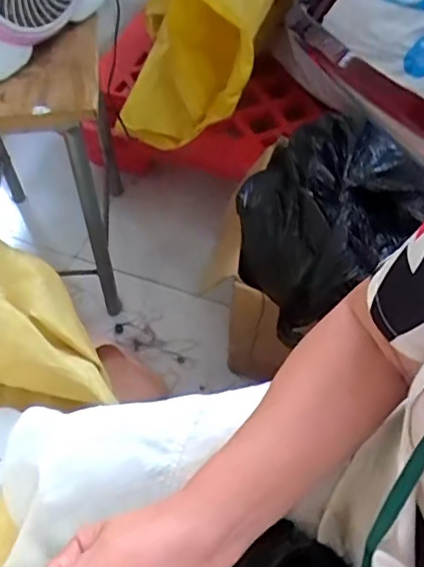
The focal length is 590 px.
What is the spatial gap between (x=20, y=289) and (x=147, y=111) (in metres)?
0.49

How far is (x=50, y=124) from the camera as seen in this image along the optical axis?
732mm

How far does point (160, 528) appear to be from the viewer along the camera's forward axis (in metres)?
0.35

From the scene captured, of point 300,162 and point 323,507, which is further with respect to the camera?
point 300,162

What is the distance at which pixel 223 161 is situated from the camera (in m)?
1.40

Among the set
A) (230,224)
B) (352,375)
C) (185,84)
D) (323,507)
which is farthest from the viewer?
(185,84)

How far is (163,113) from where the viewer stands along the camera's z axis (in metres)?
1.12

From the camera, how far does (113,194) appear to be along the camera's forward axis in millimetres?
1258

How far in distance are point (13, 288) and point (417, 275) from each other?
535 mm

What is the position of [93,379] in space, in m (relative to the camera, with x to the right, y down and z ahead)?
(-0.157, 0.126, 0.783)

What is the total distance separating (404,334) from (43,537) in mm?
332

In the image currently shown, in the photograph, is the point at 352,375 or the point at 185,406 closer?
the point at 352,375

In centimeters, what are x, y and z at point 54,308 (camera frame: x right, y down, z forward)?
(-21.0, 3.2, 77.9)

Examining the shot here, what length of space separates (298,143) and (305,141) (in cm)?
1.3

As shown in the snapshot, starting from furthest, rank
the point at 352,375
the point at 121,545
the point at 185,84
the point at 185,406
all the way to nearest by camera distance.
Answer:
the point at 185,84
the point at 185,406
the point at 352,375
the point at 121,545

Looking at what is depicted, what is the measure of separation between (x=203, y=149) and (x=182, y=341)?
1.648ft

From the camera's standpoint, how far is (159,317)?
110.9cm

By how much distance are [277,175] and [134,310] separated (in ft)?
1.33

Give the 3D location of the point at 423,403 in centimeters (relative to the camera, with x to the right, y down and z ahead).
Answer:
(12.1, 6.8, 34.9)

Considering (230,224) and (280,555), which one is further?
(230,224)

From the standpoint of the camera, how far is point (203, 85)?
1.15m

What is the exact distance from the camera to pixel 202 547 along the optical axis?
360 millimetres

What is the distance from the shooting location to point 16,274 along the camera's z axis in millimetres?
758
